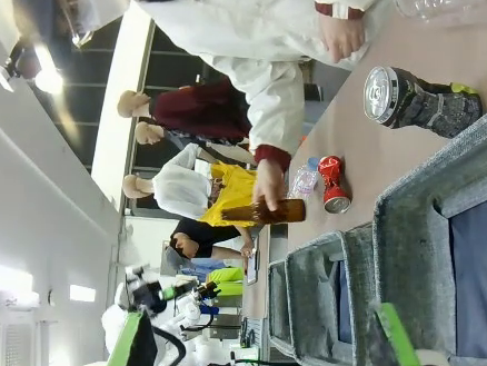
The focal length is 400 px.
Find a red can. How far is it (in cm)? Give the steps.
Location: (336, 201)
Opposite edges: (329, 155), (339, 213)
Apparent size = √((339 − 329)² + (213 − 155)²) = 59 px
Actual size ≈ 12.1 cm
Distance = focal length × actual size ÷ apparent size = 400 × 12.1 ÷ 59 = 82.0 cm
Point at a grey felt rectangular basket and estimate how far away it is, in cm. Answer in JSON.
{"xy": [314, 283], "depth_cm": 79.8}
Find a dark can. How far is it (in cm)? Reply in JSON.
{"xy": [400, 101], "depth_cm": 35.4}
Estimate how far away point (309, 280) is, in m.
0.797
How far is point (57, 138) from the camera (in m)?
3.466
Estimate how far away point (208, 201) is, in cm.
284.2
